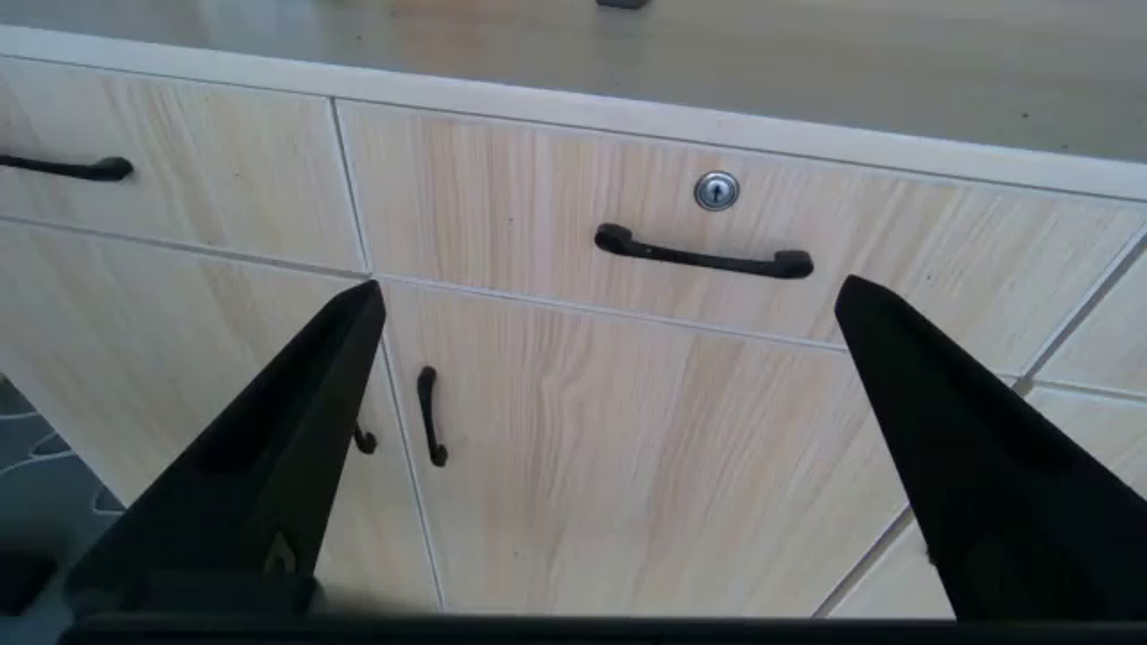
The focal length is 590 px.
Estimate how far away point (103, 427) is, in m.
0.59
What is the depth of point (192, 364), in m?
0.48
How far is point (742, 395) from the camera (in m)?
0.41
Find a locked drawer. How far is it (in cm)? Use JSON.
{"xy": [719, 190], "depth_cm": 30.9}
